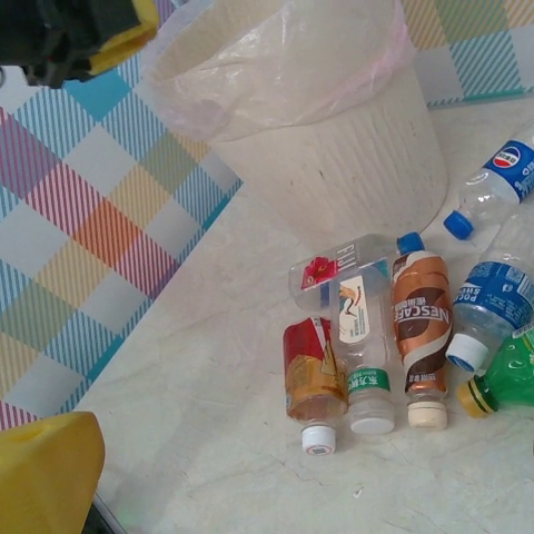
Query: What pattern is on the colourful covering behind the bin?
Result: It has a multicoloured checked pattern made of diagonal squares, some of them striped.
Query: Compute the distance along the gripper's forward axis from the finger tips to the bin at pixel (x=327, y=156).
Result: 14 inches
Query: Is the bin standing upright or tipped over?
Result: Upright
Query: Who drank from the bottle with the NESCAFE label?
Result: I can't tell from the photo who drank from it.
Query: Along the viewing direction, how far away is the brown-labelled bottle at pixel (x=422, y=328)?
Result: 15 inches
